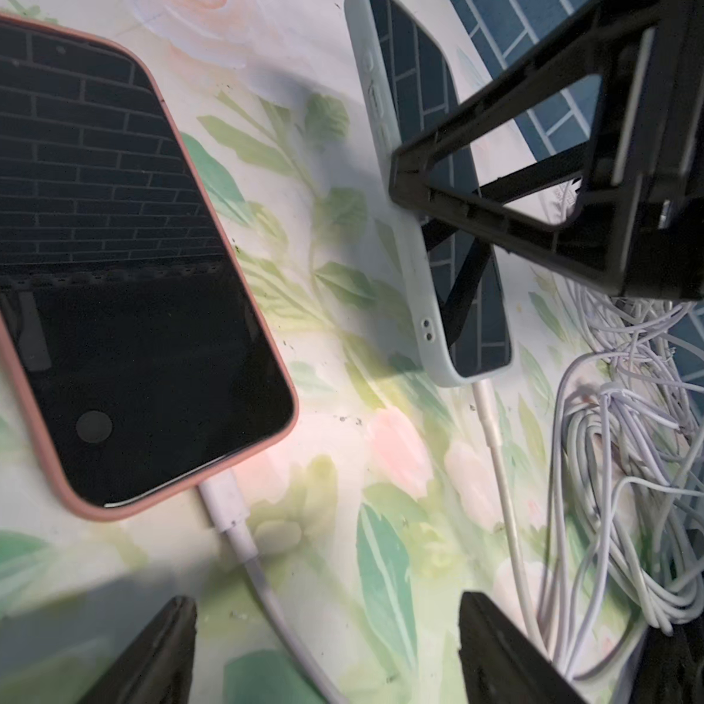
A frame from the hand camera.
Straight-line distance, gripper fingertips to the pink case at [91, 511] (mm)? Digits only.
60

